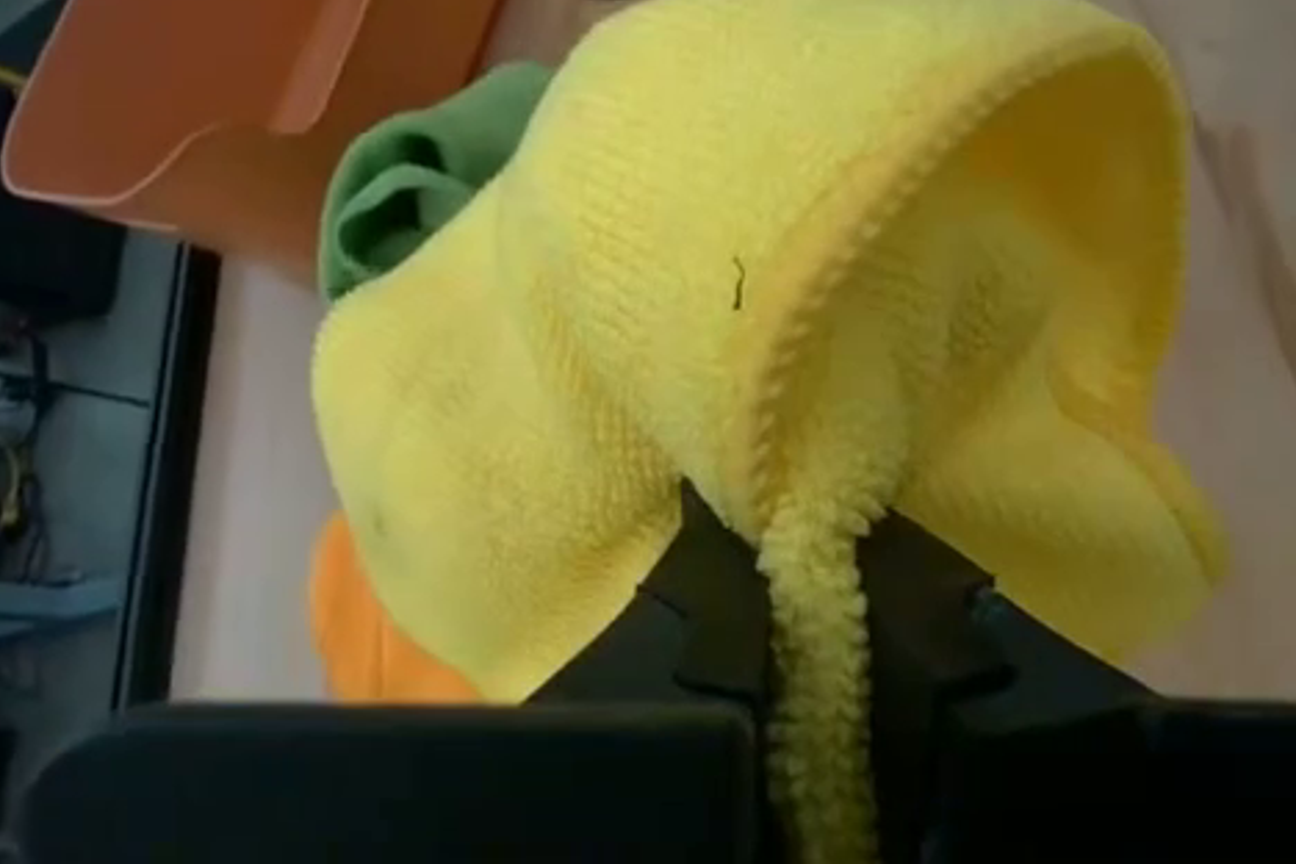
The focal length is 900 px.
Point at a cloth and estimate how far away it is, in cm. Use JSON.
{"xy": [422, 159], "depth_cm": 34.8}
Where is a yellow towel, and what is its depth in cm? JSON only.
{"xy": [798, 283], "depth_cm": 8.1}
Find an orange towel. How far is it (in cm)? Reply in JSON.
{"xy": [386, 671], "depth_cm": 33.8}
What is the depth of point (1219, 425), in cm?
24.1
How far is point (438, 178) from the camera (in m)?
0.330
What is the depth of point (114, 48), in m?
0.463
